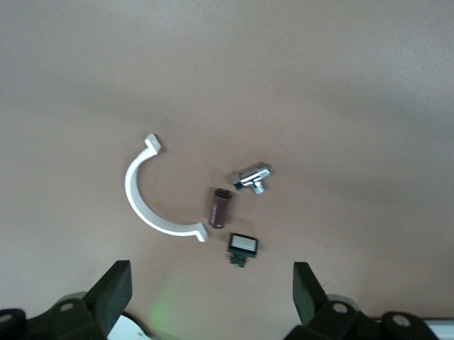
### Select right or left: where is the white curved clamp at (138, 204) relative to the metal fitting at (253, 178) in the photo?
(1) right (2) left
2

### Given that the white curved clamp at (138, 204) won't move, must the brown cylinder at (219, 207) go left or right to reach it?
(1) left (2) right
1

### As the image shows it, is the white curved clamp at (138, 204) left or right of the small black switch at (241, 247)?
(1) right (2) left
2

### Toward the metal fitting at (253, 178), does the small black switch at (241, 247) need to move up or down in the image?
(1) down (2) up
2

